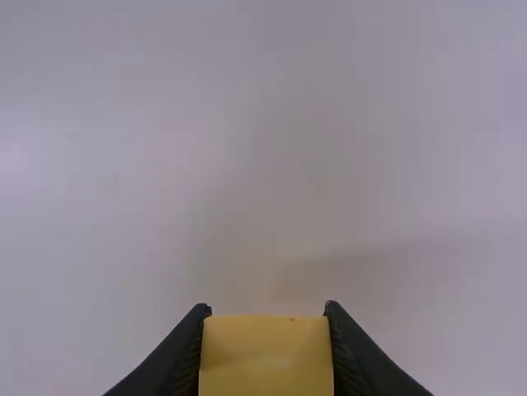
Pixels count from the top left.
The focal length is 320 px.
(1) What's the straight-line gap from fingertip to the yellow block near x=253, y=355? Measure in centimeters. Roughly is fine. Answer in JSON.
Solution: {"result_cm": 2}
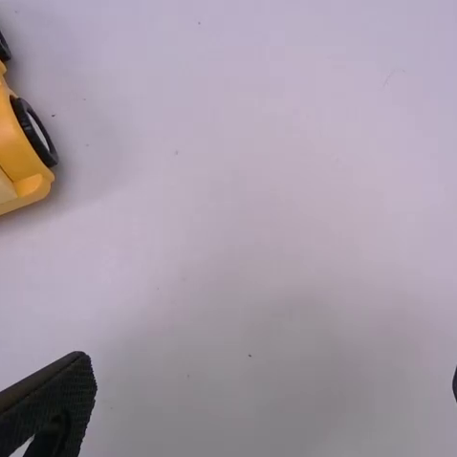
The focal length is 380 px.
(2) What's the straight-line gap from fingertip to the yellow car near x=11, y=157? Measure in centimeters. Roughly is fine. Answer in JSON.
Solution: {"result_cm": 12}
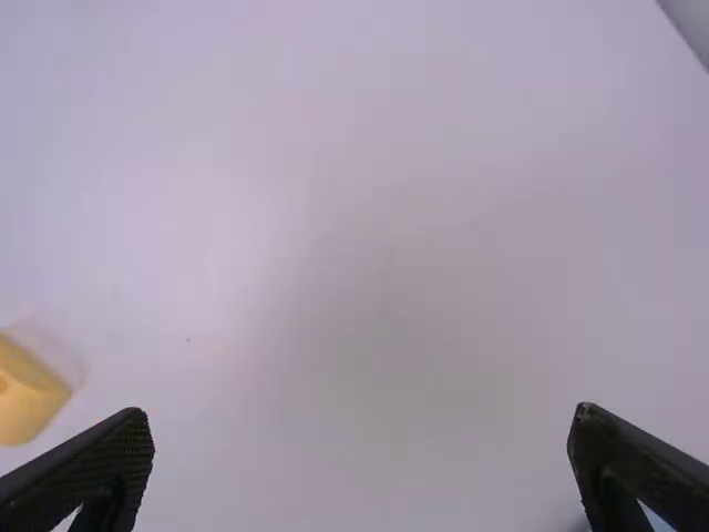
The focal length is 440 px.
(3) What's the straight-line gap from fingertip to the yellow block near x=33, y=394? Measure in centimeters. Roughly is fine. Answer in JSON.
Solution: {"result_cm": 19}
